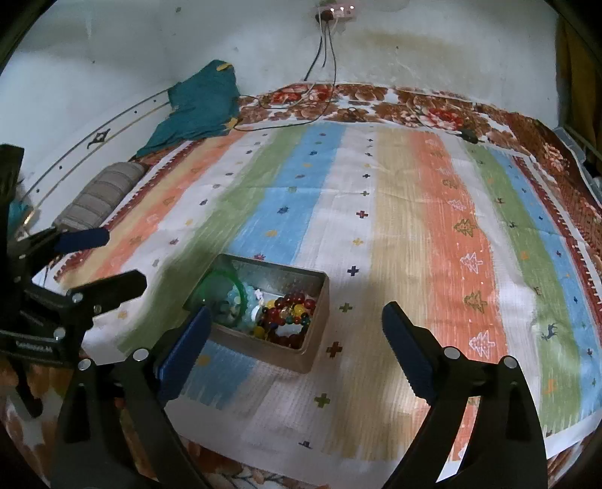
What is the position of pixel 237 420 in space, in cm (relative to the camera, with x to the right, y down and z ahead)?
(-6.2, 17.2, 17.4)

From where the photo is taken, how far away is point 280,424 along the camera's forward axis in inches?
6.81

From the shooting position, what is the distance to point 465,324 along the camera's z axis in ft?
0.732

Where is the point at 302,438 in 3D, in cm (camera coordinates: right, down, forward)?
(0.2, 18.1, 16.2)

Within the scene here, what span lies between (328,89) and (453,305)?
977 millimetres

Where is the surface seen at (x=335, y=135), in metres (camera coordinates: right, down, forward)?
(0.102, -0.323, 0.617)

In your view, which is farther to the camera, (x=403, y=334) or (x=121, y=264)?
(x=121, y=264)

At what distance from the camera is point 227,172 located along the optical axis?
54.5 centimetres

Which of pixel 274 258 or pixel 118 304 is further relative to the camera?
pixel 274 258

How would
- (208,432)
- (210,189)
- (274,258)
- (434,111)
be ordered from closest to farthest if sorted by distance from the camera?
1. (208,432)
2. (274,258)
3. (210,189)
4. (434,111)

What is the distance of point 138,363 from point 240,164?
576 mm

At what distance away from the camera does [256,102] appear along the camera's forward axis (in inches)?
35.76

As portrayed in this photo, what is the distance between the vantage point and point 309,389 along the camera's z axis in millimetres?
203

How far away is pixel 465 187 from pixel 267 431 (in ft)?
1.783

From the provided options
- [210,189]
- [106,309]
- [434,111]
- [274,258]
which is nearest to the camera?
[106,309]

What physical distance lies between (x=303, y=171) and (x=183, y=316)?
1.258 ft

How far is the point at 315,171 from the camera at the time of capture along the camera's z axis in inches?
19.35

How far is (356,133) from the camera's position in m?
0.621

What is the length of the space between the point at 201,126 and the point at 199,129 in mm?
16

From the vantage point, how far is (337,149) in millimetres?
551

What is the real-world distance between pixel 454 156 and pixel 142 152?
1141mm

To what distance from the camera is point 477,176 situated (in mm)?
425

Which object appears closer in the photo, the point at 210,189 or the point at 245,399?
the point at 245,399
